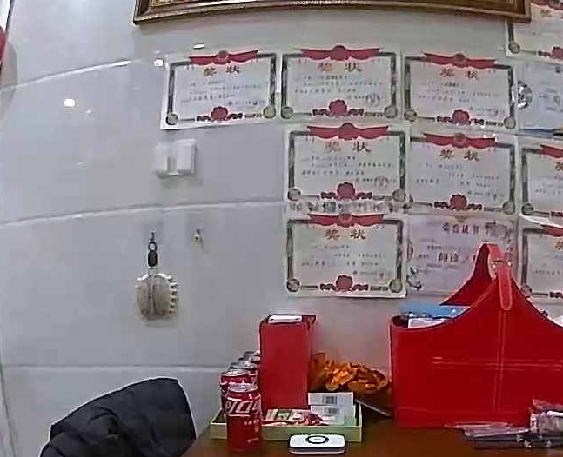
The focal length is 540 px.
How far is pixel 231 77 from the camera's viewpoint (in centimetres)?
128.1

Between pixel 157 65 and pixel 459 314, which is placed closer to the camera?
pixel 459 314

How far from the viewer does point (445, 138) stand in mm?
1210

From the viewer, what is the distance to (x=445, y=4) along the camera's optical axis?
1.204 m

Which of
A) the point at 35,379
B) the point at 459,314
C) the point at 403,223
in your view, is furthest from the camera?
the point at 35,379

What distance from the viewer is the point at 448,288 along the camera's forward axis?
1.194 metres

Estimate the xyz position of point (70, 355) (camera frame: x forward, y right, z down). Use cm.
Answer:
(130.8, -55.7, 30.2)

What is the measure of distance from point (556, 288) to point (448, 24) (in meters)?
0.698

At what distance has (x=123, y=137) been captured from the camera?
131.0cm

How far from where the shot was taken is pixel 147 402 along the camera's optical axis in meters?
0.959

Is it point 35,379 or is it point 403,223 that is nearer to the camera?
point 403,223

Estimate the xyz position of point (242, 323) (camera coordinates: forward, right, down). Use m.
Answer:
(1.252, -0.093, 0.221)

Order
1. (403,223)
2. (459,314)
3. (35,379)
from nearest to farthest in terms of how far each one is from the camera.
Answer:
(459,314) < (403,223) < (35,379)

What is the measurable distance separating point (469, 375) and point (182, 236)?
28.57 inches

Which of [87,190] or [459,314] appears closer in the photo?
[459,314]

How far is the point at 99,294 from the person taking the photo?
4.272 ft

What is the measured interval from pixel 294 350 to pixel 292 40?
739 millimetres

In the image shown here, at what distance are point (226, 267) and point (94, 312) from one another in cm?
36.6

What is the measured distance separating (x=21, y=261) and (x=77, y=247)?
18.1 cm

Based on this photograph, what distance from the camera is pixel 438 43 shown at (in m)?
1.222

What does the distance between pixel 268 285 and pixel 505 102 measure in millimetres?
713

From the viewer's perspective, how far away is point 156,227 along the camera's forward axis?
4.230 ft

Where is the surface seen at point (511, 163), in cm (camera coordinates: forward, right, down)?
(118.8, 52.7, -17.5)
